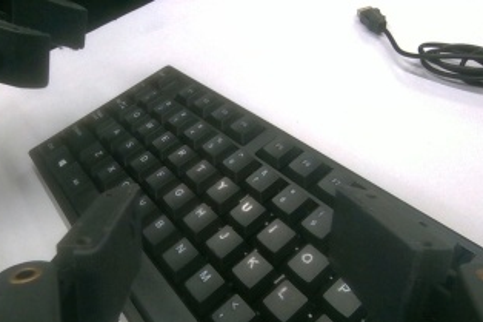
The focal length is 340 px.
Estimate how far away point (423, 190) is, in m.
0.177
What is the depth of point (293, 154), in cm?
18.1
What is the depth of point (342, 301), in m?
0.128
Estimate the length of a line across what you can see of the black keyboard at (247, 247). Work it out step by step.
Physical size ~ 12.6 cm
Endpoints: (129, 319), (361, 179)
Size in the image = sqrt((361 - 129)**2 + (319 - 179)**2) = 271 px
